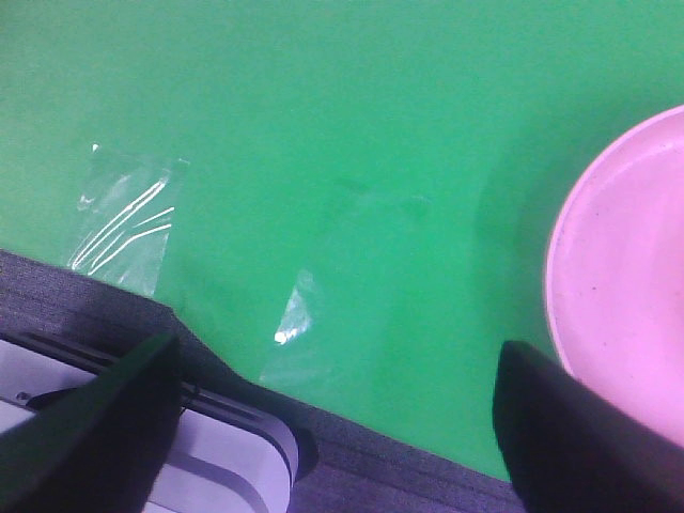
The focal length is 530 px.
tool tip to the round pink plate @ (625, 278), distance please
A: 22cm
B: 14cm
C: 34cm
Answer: A
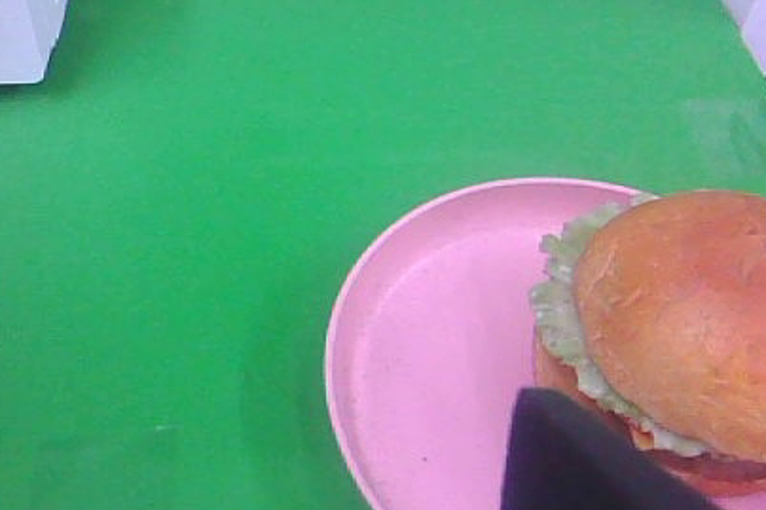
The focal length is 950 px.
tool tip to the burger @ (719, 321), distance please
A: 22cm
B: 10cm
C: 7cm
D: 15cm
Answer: A
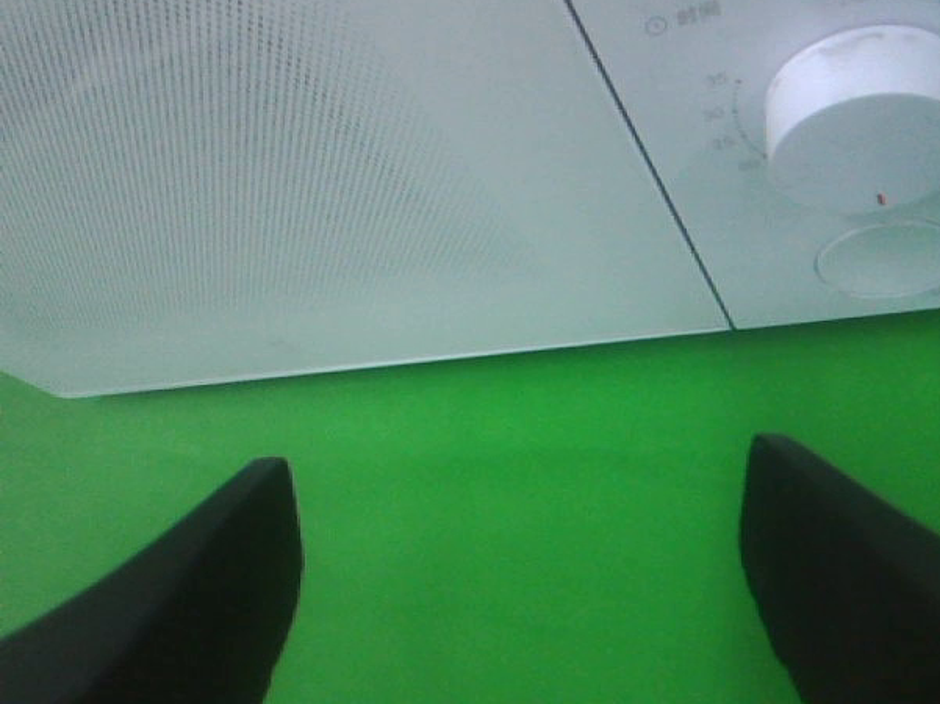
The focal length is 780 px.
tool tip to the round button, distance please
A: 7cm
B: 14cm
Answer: B
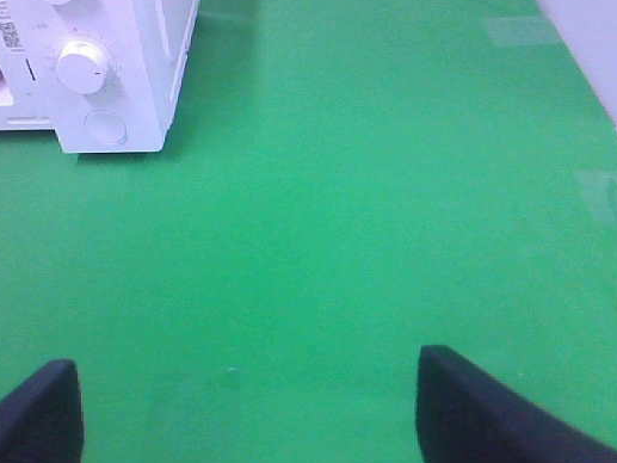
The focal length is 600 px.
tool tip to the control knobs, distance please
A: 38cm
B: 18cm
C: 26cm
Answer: A
